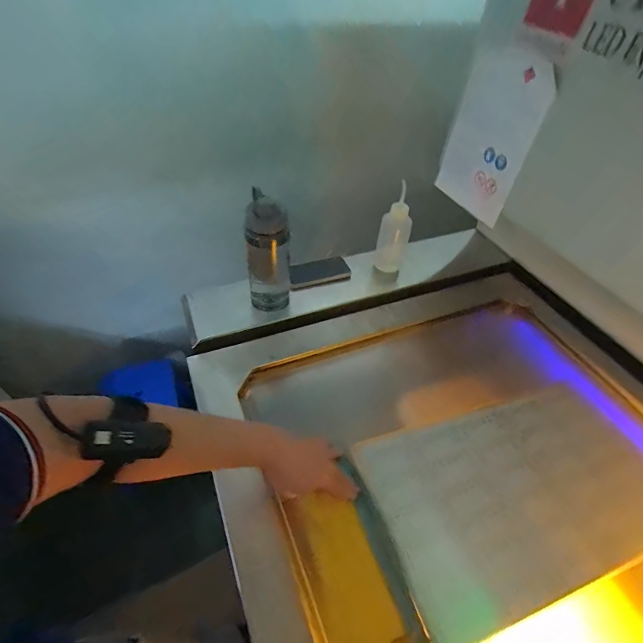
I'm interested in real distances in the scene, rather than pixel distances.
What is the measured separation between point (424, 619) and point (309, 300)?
60.2 cm

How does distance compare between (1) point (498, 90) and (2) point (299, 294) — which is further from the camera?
(2) point (299, 294)

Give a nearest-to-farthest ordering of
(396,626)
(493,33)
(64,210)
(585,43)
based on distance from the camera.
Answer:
(396,626) < (585,43) < (493,33) < (64,210)

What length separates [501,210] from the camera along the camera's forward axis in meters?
0.74

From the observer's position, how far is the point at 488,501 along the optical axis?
0.60 metres

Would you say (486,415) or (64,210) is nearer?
(486,415)

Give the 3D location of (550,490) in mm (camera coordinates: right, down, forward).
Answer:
(388, 286, 620)

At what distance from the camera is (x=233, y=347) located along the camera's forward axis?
0.75m

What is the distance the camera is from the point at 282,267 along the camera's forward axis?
2.543ft

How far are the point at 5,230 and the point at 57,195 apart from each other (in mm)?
183

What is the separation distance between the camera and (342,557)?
1.585 feet

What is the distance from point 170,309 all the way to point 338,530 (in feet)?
3.57

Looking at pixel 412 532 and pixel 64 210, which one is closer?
pixel 412 532

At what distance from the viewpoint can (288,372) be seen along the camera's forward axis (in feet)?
2.52

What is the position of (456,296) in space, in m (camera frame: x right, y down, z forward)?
(0.332, -0.061, 0.901)

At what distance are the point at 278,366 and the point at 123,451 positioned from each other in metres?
0.43

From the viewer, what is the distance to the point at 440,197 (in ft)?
3.12

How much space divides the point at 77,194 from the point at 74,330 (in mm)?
565

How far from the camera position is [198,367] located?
2.322ft

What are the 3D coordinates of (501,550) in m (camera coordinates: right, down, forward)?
(0.273, 0.347, 0.553)

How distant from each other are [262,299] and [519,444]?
0.59 metres

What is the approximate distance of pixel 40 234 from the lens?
94.8cm

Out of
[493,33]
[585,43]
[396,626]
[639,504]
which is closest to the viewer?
[396,626]
